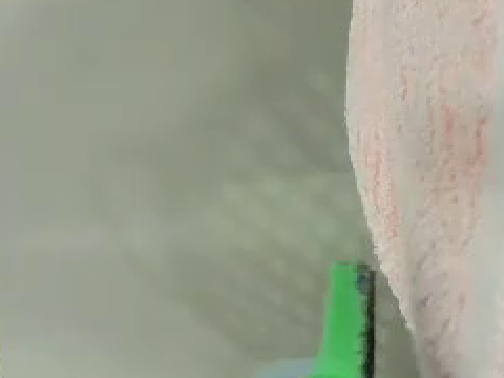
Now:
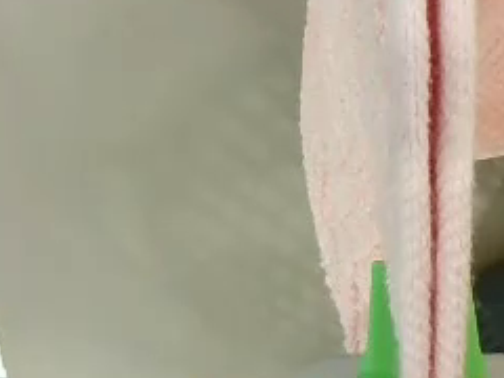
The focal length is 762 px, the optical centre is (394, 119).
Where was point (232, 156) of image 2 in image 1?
[262, 154]
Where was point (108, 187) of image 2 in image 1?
[126, 182]
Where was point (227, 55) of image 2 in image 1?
[265, 47]
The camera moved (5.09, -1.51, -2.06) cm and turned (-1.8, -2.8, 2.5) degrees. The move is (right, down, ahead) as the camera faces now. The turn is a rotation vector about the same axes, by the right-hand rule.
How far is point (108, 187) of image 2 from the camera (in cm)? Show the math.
Match in image 1: (126, 182)
Lens distortion: too large to triangulate
Depth: about 51.0 cm
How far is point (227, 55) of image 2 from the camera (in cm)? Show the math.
Match in image 1: (265, 47)
Lens distortion: small
With the camera's turn undone = (265, 47) rotated by (1.8, 2.8, -2.5) degrees = (299, 28)
Parallax in x = 299 - 227 = 72 px
Pixels from centre = 299 - 394 = -95 px
Depth = (focal length * move right - pixels from centre * move ahead) / parallax = (762 * 5.09 - (-95) * (-2.06)) / 72 = (3878.58 - 195.7) / 72 = 3682.88 / 72 = 51.2 cm
